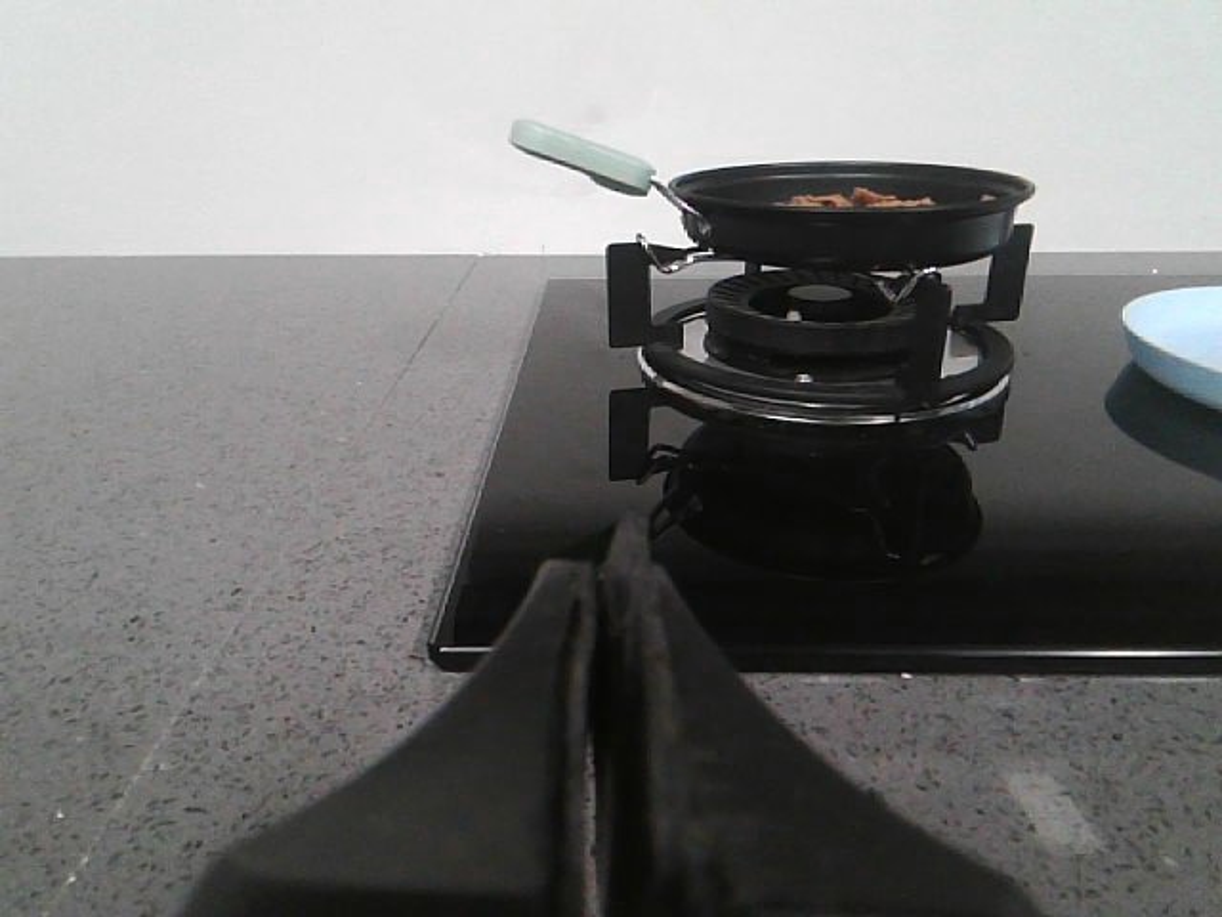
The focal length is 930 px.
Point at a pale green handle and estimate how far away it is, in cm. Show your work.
Pixel: (617, 170)
Edge pixels: (513, 128), (649, 182)
Size in pixels = sqrt((649 - 513)**2 + (182 - 128)**2) = 146 px
Actual size ~ 6.2 cm
Depth = focal length * actual size / size in pixels = 930 * 6.2 / 146 = 39.5 cm
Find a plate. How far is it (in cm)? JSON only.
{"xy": [1173, 325], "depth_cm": 46.2}
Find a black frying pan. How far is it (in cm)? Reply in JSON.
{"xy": [739, 214], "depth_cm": 38.6}
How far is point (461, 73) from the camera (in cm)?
67.3
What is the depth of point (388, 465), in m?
0.373
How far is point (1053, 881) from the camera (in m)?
0.189
